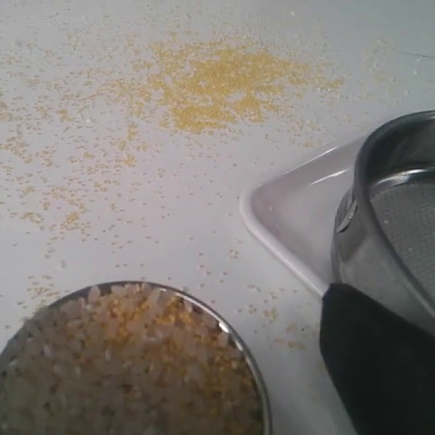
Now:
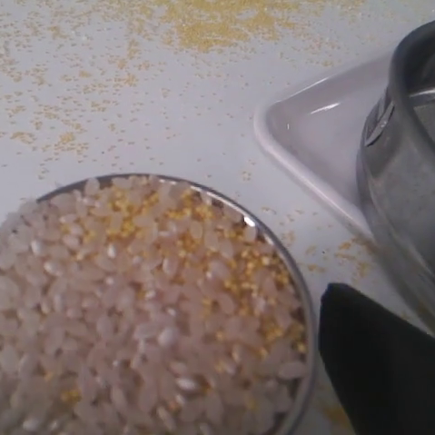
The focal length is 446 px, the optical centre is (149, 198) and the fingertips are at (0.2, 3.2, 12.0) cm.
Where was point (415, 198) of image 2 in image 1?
[376, 288]
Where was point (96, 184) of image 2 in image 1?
[98, 292]
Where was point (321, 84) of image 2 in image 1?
[302, 167]
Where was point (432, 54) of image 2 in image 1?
[399, 143]
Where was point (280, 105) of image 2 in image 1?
[263, 188]
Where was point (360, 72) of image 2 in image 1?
[337, 155]
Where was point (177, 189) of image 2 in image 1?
[164, 296]
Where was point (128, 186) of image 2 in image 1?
[124, 294]
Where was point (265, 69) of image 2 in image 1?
[251, 150]
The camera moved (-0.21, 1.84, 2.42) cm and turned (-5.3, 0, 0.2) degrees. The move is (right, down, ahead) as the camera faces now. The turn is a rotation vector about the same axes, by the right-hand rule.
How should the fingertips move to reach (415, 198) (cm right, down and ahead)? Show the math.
Same point in image 1: (376, 288)
Lens distortion: small
With the camera's turn undone = (376, 288) rotated by (5.3, 0, -0.2) degrees = (373, 245)
Shift in y = 245 - 198 = 47 px
Pixels from centre = 245 - 198 = 47 px
Depth = (focal length × move down - pixels from centre × move ahead) / shift = (446 × 1.84 - 47 × 2.42) / 47 = (820.64 - 113.74) / 47 = 706.9 / 47 = 15.0 cm
Right of the camera = (x - centre x) × depth / focal length = (415 - 149) × 15.0 / 446 = 8.9 cm
Down from the camera = (y - centre y) × depth / focal length = (198 - 198) × 15.0 / 446 = 0.0 cm
Offset = (right, down, depth) - fingertips = (8.9, 0.0, 15.0) - (0.2, 3.2, 12.0) = (8.7, -3.2, 3.0) cm
Would closing now pinch that exact spot? no
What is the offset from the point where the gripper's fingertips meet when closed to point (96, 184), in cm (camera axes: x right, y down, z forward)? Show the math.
Same point in image 1: (98, 292)
Lens distortion: small
With the camera's turn undone = (98, 292) rotated by (5.3, 0, -0.2) degrees = (99, 250)
Shift in y = 250 - 184 = 66 px
Pixels from centre = 250 - 198 = 52 px
Depth = (focal length × move down - pixels from centre × move ahead) / shift = (446 × 1.84 - 52 × 2.42) / 66 = (820.64 - 125.84) / 66 = 694.8 / 66 = 10.5 cm
Right of the camera = (x - centre x) × depth / focal length = (96 - 149) × 10.5 / 446 = -1.2 cm
Down from the camera = (y - centre y) × depth / focal length = (184 - 198) × 10.5 / 446 = -0.3 cm
Offset = (right, down, depth) - fingertips = (-1.2, -0.3, 10.5) - (0.2, 3.2, 12.0) = (-1.4, -3.5, -1.5) cm
Would closing now pinch that exact spot? no
